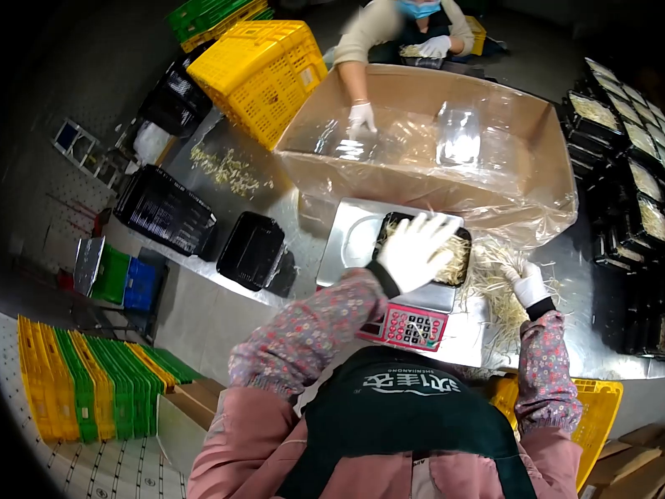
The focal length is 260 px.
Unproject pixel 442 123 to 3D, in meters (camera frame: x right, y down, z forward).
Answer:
(0.328, -0.391, 0.664)

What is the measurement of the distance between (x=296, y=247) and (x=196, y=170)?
659 mm

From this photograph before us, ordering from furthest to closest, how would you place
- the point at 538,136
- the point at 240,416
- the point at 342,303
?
the point at 538,136 → the point at 342,303 → the point at 240,416

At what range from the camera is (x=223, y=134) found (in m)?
1.049

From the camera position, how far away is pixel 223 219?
816 mm

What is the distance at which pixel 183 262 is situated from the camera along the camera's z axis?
0.820 metres

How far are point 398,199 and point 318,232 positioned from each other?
24.3 cm

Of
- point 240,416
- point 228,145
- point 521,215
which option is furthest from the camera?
point 228,145

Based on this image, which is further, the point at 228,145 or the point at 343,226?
the point at 228,145

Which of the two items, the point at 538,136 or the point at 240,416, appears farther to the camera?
the point at 538,136

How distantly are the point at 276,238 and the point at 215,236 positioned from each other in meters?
0.293

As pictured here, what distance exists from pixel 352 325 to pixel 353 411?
12.6 cm

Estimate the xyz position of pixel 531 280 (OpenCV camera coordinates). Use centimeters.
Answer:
(34.0, 5.5, 34.0)

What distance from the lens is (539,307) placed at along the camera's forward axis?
32.8 cm

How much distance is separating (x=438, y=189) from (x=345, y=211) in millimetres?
222

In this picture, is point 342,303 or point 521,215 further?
point 521,215

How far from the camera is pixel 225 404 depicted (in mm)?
239

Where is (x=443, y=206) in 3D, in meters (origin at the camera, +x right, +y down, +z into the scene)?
(0.252, -0.100, 0.543)

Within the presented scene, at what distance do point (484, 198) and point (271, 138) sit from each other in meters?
0.691

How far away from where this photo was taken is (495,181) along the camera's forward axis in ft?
2.009

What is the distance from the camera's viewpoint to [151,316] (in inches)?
64.88

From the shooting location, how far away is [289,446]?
19.1 cm

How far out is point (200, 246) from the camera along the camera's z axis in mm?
792
